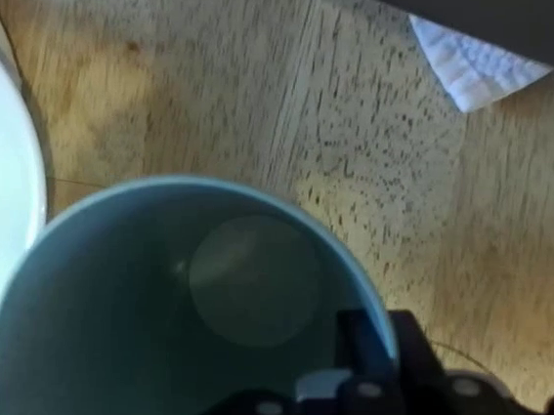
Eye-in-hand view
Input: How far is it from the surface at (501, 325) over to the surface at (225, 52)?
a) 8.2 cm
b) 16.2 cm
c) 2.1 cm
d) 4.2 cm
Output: b)
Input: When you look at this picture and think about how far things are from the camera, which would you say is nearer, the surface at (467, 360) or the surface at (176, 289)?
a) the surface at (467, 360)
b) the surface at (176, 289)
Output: b)
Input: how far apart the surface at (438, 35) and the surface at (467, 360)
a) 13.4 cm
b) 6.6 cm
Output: a)
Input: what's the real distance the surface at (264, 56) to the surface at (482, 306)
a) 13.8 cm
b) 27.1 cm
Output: a)
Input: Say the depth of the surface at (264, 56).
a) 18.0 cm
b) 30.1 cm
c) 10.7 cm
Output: b)
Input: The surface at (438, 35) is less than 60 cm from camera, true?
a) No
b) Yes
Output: b)
